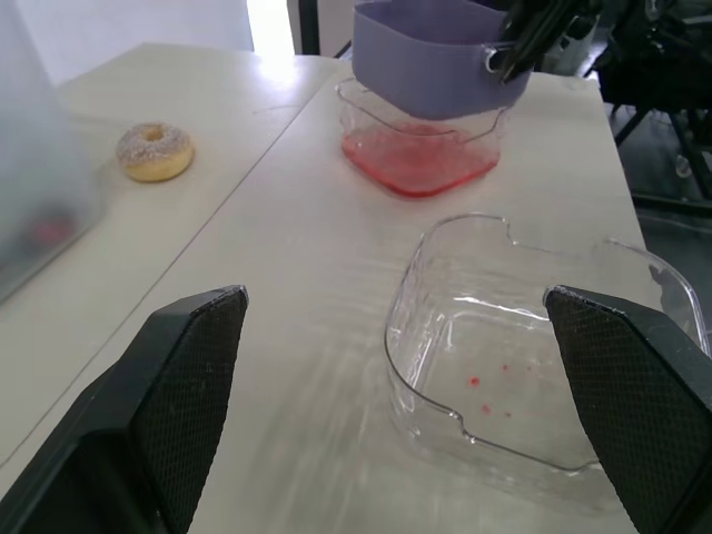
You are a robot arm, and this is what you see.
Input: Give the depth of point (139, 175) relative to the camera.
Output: 0.445 m.
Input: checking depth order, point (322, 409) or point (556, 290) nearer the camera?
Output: Point (556, 290).
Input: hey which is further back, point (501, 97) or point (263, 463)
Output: Point (501, 97).
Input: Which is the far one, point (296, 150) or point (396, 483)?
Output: Point (296, 150).
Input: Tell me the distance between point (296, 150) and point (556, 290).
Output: 0.437 m.
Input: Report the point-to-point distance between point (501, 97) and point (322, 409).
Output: 0.295 m.
